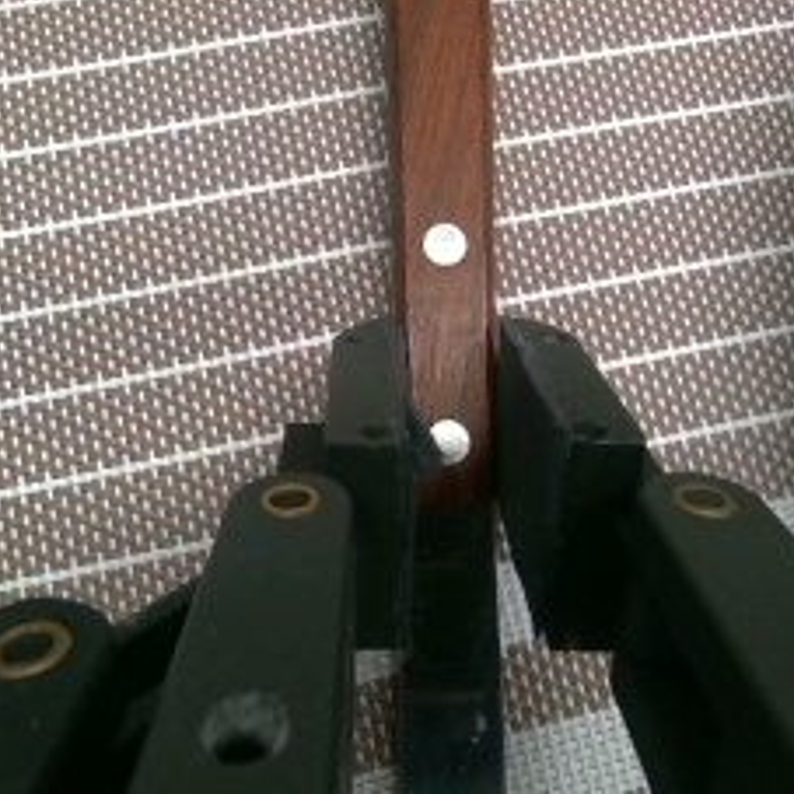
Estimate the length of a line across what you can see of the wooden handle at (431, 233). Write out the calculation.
Physical size ≈ 1.2 cm
Edges: (395, 234), (489, 233)
Size in pixels = √((489 − 395)² + (234 − 233)²) = 94 px
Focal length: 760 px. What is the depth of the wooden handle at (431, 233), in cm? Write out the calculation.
Depth = focal length × physical size ÷ size in pixels = 760 × 1.2 ÷ 94 = 9.7 cm
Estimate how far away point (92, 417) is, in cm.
11.0
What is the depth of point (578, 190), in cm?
12.0
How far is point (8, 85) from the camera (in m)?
0.119
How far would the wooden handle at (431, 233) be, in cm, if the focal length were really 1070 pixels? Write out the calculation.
Depth = focal length × physical size ÷ size in pixels = 1070 × 1.2 ÷ 94 = 13.7 cm
